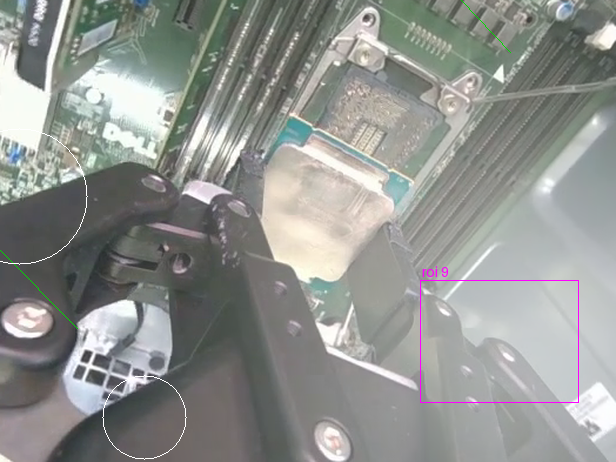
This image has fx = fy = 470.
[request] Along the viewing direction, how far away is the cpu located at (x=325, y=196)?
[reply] 14.4 centimetres or so.
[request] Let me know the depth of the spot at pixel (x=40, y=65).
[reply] About 13.3 centimetres.
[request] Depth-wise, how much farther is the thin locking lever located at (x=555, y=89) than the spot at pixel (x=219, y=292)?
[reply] 12.3 centimetres behind.
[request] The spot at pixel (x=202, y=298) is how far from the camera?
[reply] Maybe 10.5 centimetres.
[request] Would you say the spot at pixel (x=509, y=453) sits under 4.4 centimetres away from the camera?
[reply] nope
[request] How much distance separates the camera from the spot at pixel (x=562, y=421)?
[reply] Its depth is about 9.8 centimetres.
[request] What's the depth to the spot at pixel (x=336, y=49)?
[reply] Estimated at 20.2 centimetres.
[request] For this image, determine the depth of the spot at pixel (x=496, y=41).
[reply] Roughly 20.4 centimetres.
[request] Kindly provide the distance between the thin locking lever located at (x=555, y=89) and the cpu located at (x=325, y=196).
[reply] Around 14.1 centimetres.
